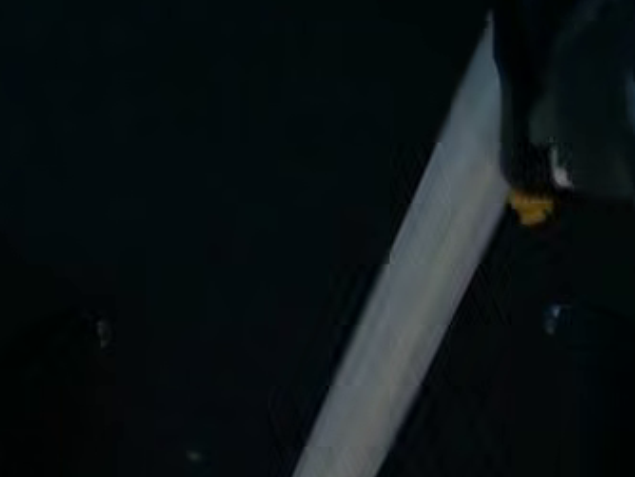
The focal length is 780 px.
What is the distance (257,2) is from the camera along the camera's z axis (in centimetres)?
58.7

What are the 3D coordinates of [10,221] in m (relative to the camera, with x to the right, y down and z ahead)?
(-0.272, -0.015, 0.665)

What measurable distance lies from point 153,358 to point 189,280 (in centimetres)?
8.9

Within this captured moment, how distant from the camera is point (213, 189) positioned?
2.087ft

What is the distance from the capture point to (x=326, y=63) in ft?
1.968

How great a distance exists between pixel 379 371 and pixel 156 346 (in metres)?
0.200

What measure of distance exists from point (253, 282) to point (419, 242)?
145 millimetres

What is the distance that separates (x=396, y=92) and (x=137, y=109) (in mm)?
209

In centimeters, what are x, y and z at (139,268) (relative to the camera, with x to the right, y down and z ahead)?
(-15.6, 2.7, 66.6)

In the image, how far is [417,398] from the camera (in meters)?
0.679

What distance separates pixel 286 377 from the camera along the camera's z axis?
69.4 cm

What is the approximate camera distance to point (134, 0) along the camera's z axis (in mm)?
593

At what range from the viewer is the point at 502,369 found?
0.664 meters

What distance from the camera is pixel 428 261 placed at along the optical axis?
63.8 cm

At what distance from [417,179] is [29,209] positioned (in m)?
0.334

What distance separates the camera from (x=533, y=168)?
55.9 centimetres

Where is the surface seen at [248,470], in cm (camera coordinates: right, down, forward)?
(-6.8, 22.2, 73.6)

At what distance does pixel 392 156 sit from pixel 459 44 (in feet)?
0.327
